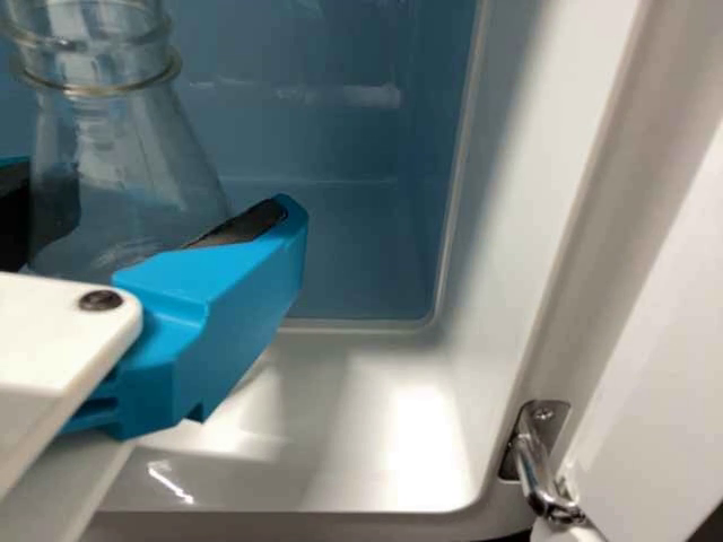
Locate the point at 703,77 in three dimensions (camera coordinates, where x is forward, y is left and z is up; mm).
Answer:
(73, -51, 29)

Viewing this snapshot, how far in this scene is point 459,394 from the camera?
0.168 meters

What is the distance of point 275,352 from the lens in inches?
7.77

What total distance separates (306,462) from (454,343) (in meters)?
0.065

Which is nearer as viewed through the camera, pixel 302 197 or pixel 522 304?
pixel 522 304

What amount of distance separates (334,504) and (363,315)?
8.0 centimetres

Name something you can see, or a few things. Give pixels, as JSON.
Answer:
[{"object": "flask", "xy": [103, 136]}]

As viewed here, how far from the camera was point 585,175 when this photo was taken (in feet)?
0.284

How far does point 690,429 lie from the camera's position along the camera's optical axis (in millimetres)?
87

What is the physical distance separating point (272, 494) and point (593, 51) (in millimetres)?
142

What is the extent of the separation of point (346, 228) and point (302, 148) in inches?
2.53

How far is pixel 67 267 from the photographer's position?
0.108m

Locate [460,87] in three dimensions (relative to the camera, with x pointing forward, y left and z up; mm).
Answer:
(167, -35, 62)

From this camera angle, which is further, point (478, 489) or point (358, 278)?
point (358, 278)

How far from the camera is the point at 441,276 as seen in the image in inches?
7.67

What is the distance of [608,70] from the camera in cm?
7.8

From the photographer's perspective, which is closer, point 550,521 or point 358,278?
point 550,521

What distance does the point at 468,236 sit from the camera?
0.163 m
